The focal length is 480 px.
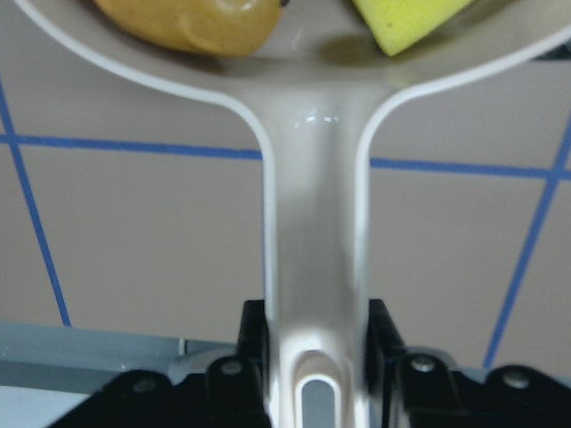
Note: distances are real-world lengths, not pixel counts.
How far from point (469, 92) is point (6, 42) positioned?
37.3cm

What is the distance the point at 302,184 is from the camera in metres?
0.14

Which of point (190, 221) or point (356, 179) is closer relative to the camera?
point (356, 179)

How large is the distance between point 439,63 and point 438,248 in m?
0.31

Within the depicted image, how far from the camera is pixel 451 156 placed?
0.39 meters

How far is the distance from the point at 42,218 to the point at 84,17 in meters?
0.37

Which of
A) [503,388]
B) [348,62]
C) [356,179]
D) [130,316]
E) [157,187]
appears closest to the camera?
[503,388]

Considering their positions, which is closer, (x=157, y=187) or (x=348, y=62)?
(x=348, y=62)

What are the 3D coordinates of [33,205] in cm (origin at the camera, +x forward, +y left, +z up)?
(46.9, 24.6, 0.8)

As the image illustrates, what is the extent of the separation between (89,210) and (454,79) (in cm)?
40.6

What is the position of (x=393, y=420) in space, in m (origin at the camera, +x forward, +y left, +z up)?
(0.112, -0.025, -0.048)

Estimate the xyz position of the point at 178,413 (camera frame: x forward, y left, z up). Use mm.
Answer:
(100, 22, -41)

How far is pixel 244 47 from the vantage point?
16.8cm

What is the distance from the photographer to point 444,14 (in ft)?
0.54

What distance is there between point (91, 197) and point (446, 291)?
1.129 ft

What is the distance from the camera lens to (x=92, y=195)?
0.45 meters

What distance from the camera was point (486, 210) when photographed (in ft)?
1.35

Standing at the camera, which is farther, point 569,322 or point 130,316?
point 130,316

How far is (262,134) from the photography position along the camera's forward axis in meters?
0.14

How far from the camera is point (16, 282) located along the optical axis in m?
0.52

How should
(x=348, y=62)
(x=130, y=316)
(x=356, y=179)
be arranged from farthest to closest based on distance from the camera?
(x=130, y=316)
(x=348, y=62)
(x=356, y=179)

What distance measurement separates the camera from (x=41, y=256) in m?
0.50

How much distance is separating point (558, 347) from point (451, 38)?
1.356ft
